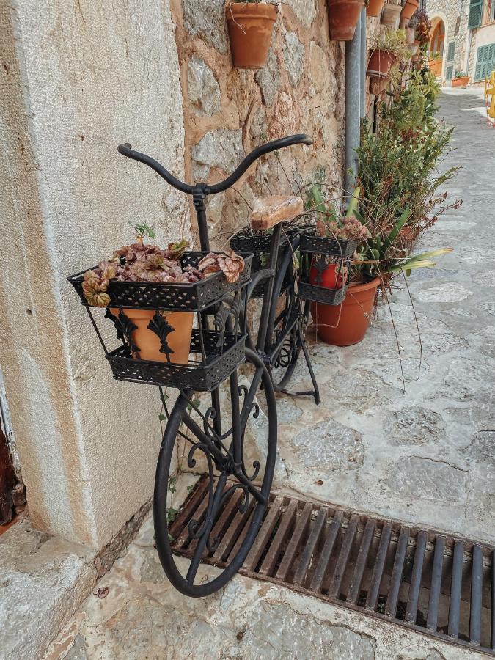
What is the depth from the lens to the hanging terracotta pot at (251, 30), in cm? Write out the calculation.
Opposite edges: (251, 2), (251, 70)
Physical size across the line of sight ≈ 26.6 cm
Size in pixels = 70 - 2 = 68 px
Focal length ≈ 490 px
Depth = focal length × physical size / size in pixels = 490 × 26.6 / 68 = 191.7 cm
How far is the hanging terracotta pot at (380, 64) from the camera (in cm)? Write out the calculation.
Opposite edges: (383, 49), (378, 77)
Physical size across the line of sight ≈ 25.9 cm
Size in pixels = √((383 - 378)² + (77 - 49)²) = 28 px
Depth = focal length × physical size / size in pixels = 490 × 25.9 / 28 = 453.2 cm
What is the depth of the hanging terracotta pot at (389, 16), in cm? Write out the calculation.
Opposite edges: (393, 3), (387, 27)
Physical size across the line of sight ≈ 25.9 cm
Size in pixels = √((393 - 387)² + (27 - 3)²) = 25 px
Depth = focal length × physical size / size in pixels = 490 × 25.9 / 25 = 507.6 cm
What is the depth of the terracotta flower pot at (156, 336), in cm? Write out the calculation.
Opposite edges: (108, 311), (193, 316)
Physical size across the line of sight ≈ 18.9 cm
Size in pixels = √((193 - 108)² + (316 - 311)²) = 85 px
Depth = focal length × physical size / size in pixels = 490 × 18.9 / 85 = 109.0 cm
